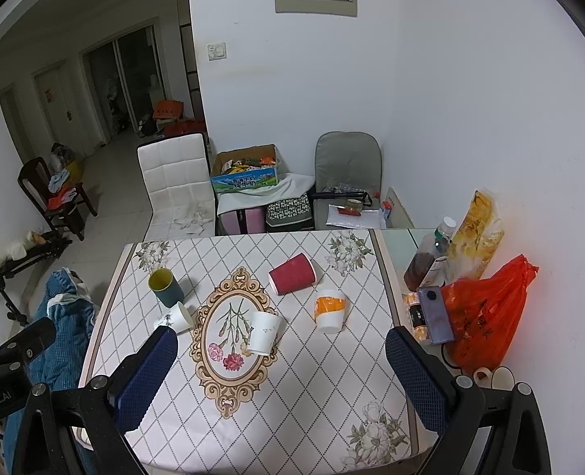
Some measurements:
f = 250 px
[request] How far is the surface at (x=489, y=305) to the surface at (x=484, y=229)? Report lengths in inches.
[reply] Straight line: 7.4 in.
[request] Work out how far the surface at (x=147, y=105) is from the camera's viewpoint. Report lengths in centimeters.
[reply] Its depth is about 319.7 cm.
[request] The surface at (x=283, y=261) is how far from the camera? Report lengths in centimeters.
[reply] Around 72.8 cm.
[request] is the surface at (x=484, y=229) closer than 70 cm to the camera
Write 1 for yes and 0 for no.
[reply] 1
